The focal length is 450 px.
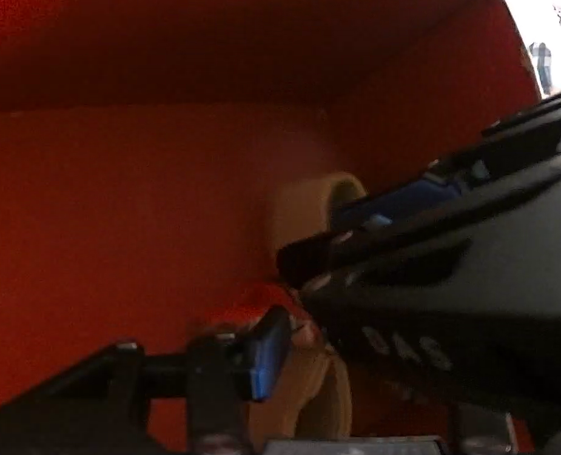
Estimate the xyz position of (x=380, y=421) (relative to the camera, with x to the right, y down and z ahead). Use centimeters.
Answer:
(5.1, 10.8, 22.8)

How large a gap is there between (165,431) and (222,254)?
3.40 inches

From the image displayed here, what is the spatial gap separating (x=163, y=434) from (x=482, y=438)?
0.159 meters

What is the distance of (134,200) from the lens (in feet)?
0.648

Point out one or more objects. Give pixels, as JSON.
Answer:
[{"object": "scarf", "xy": [255, 306]}, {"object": "strap", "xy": [316, 202]}]

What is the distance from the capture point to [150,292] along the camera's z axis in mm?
193

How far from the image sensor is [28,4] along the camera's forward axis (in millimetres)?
111

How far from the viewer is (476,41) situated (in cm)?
16.5

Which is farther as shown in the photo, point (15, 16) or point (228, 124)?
point (228, 124)

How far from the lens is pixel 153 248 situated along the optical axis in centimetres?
19.8

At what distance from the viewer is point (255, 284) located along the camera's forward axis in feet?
0.701

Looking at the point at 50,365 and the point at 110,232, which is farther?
the point at 110,232

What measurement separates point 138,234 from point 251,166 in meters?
0.067

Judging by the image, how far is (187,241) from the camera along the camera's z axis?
205 millimetres

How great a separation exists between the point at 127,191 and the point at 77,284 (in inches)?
1.86

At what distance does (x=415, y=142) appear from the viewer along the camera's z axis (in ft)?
0.683

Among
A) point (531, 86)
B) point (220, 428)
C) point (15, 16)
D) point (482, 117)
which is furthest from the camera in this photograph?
point (482, 117)

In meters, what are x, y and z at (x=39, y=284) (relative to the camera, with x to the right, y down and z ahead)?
(-0.103, 0.025, 0.171)
